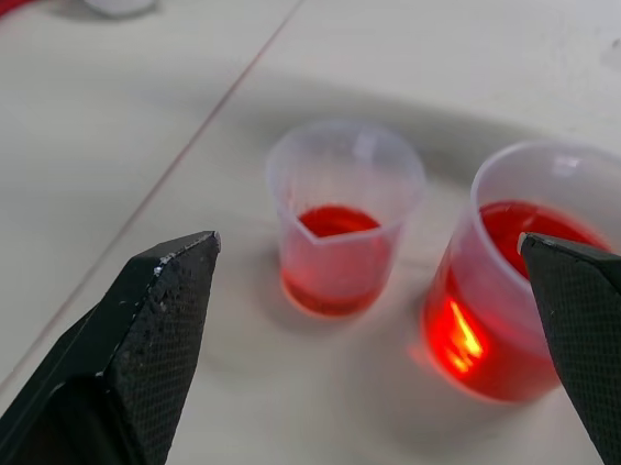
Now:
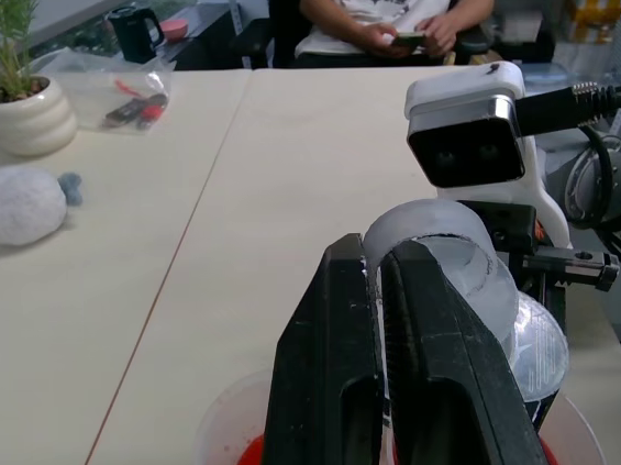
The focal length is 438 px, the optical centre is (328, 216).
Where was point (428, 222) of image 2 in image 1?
moved
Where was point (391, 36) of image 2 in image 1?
out of view
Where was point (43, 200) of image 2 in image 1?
out of view
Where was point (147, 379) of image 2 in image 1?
[215, 148]
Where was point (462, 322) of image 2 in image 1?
on the gripper
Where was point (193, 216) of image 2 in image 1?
[283, 28]
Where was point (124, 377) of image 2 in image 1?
[193, 141]
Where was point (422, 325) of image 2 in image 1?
on the gripper
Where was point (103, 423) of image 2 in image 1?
[168, 172]
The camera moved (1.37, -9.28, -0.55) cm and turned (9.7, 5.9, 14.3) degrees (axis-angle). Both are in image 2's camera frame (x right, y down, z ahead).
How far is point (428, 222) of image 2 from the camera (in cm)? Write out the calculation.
In image 1: it moved, so can't triangulate
Estimated depth ≈ 9.6 cm
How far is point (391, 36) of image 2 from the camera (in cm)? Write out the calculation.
In image 1: out of view, so can't triangulate
Estimated depth ≈ 105.2 cm
